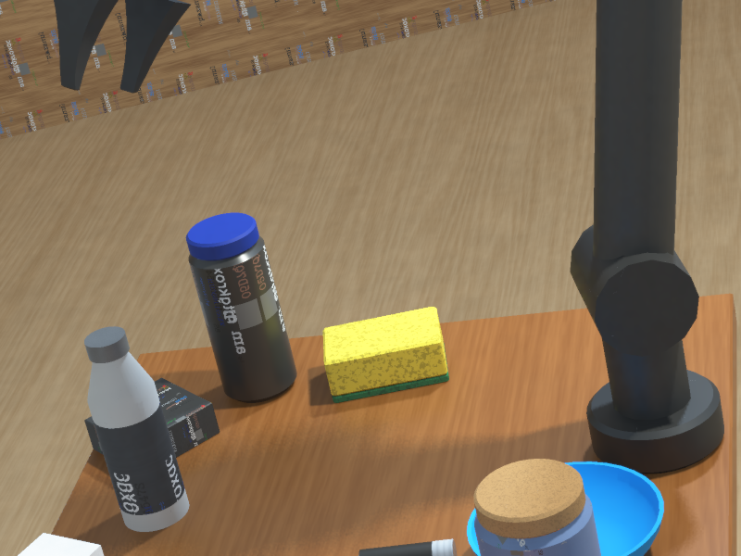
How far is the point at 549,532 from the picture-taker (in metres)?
1.203

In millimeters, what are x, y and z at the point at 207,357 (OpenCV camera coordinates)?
(-137, 67, 1746)

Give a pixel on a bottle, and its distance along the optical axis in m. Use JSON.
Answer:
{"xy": [133, 435], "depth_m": 1.484}

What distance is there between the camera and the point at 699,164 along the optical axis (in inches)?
142.30

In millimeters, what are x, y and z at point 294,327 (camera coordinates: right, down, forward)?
(-125, 81, 3378)

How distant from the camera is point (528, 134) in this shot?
3.879 meters

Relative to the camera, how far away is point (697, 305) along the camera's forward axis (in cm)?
140.3

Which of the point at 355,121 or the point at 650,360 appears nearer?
the point at 650,360

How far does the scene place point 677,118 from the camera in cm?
136.9

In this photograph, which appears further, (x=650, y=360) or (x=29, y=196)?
(x=29, y=196)

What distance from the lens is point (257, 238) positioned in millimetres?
1615

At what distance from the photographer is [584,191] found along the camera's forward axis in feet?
11.853

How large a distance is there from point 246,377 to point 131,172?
8.243ft

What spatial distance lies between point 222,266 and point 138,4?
30.3cm

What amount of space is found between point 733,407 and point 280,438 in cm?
34.7

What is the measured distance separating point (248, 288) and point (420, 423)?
171mm

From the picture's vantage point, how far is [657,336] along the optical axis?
1409mm

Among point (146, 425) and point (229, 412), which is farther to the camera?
point (229, 412)
